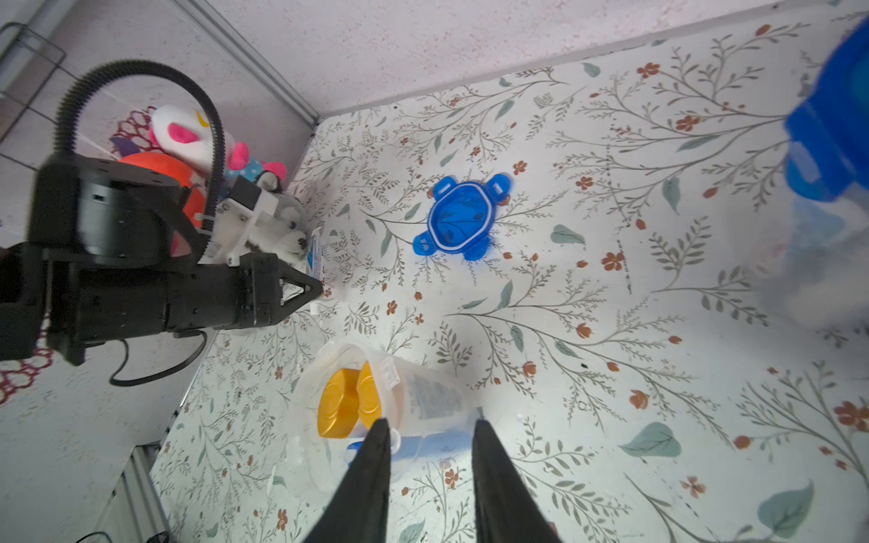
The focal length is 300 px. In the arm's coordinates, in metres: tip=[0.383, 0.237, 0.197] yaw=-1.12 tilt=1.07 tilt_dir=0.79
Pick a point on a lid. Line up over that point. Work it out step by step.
Lid: at (339, 400)
Spot straight below the gripper: (559, 445)
Gap right in the image ~ -0.110 m
Gap up in the image ~ 0.023 m
Image right, in the arm's axes = (cos(yaw), sin(yaw)) = (cos(-1.12), sin(-1.12)) = (0.436, -0.900)
Image up, in the arm's axes = (-sin(yaw), cos(yaw)) = (0.900, 0.436)
Move = gap right * image right + gap up * image up = -0.110 * (0.436, -0.900) + 0.023 * (0.900, 0.436) = (-0.027, 0.109) m
Goal = tip + move = (0.383, 0.237) + (-0.027, 0.109) = (0.356, 0.346) m
Length of the move = sqrt((-0.027)**2 + 0.109**2) = 0.112 m
Lined up before moving (within 0.02 m)? 0.112 >= 0.02, so no
